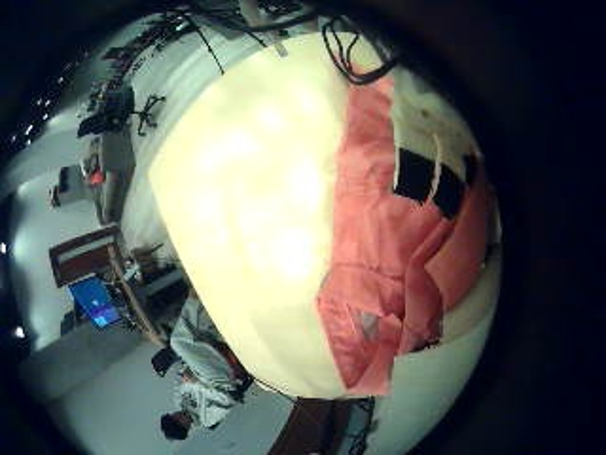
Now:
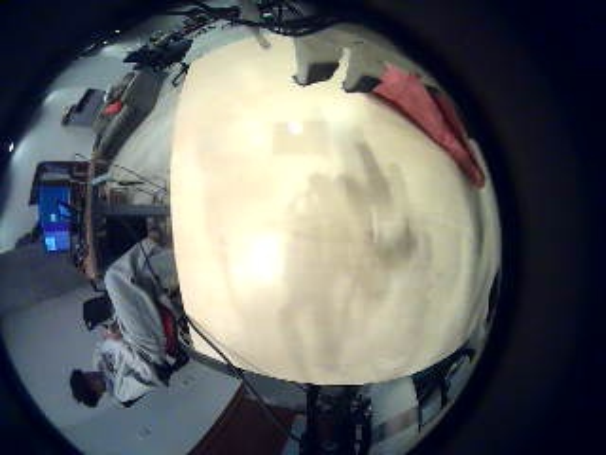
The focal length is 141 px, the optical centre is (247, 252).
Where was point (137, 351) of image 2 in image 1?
[213, 386]
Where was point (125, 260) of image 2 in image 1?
[182, 325]
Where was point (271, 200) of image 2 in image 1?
[285, 345]
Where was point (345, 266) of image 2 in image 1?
[331, 367]
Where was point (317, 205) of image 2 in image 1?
[310, 349]
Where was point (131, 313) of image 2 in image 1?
[201, 361]
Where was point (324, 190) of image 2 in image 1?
[313, 344]
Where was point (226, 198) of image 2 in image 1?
[258, 339]
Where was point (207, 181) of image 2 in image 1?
[241, 328]
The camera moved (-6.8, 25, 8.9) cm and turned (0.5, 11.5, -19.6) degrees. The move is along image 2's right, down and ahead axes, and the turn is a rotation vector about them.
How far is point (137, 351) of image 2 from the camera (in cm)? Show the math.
Same point in image 1: (213, 386)
Lens distortion: too large to triangulate
Estimated depth ≈ 55.3 cm
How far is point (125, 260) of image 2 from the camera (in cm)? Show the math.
Same point in image 1: (182, 325)
Lens distortion: too large to triangulate
Estimated depth ≈ 60.8 cm
